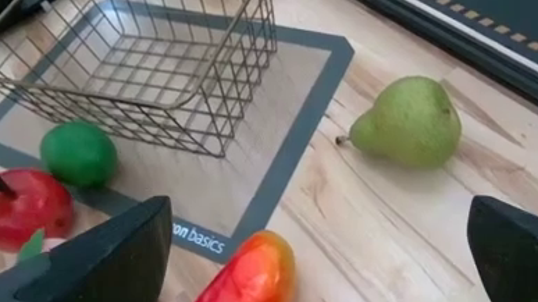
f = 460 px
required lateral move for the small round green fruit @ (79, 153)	Left
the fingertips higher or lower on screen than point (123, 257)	Higher
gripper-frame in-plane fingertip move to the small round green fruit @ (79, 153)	Left by 203 millimeters, down by 110 millimeters
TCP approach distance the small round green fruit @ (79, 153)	306 millimeters
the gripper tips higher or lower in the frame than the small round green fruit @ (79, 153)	Lower
